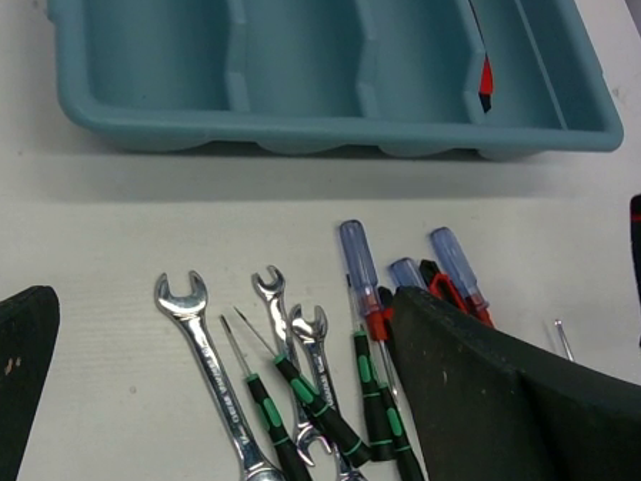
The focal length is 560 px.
Tapping the long wrench @ (186, 310) on its right edge sends it which way, toward the centre or away from the centre of the image?
away from the centre
Answer true or false: in the wrist camera view, the gripper is to the left of the handle @ (373, 406).
true
Along the image's horizontal, which way should someone push the long wrench @ (186, 310) to move it toward the handle @ (373, 406), left or right?
right
Once the picture is rotated 180 degrees, which would have the smaller top-origin y pixel value, the long wrench @ (186, 310) or the handle @ (373, 406)?
the handle
